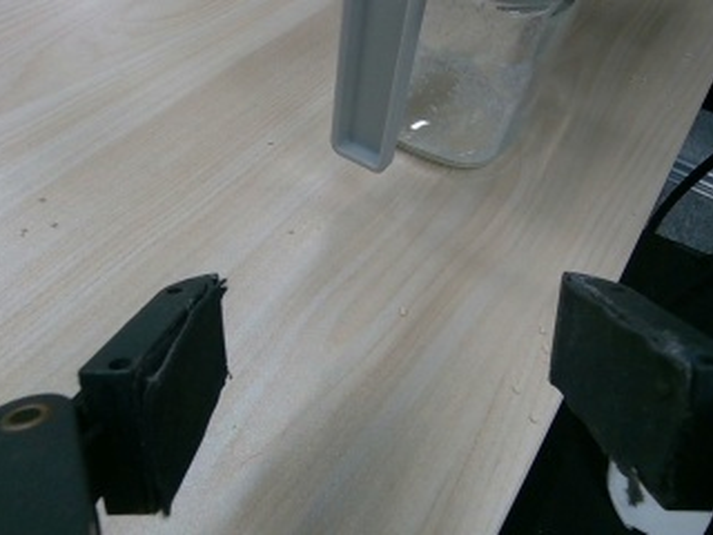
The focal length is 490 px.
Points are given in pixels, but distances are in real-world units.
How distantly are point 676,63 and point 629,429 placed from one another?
10.23 inches

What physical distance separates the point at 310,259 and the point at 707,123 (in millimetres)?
1250

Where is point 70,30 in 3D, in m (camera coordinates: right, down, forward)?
(-0.142, -0.118, 0.237)

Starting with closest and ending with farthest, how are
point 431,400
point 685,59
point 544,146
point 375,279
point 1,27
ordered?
1. point 431,400
2. point 375,279
3. point 544,146
4. point 1,27
5. point 685,59

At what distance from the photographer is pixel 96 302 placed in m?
0.154

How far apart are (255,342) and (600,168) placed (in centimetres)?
16.1

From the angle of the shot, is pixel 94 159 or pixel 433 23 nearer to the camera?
pixel 433 23

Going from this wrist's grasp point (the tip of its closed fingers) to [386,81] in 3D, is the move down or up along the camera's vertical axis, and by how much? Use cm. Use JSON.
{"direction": "up", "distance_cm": 6.2}

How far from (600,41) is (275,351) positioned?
248 mm

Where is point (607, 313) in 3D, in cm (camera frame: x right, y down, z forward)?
(4.2, 0.8, 8.2)

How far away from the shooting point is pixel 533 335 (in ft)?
0.522

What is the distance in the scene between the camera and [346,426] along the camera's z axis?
138 mm

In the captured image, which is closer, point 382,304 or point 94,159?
point 382,304

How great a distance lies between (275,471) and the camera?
0.424 ft

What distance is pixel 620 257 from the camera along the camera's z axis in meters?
0.180

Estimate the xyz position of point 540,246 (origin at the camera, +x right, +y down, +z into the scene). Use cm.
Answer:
(6.8, -0.8, 18.0)

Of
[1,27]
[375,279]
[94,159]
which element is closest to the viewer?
[375,279]

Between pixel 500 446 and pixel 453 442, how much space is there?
0.014 m

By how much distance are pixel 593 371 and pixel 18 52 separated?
27.1cm

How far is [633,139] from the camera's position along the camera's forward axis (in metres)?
0.220

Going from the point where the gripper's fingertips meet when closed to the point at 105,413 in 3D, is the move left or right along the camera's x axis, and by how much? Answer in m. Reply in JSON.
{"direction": "left", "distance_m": 0.043}

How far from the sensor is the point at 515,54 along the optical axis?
6.13 inches

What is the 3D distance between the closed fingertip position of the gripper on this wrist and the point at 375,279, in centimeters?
5.3

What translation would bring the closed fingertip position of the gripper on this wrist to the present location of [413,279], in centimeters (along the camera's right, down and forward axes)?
(1.1, -0.3, 5.4)

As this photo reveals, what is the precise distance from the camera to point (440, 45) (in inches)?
6.26

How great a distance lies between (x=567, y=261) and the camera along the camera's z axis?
17.7 centimetres
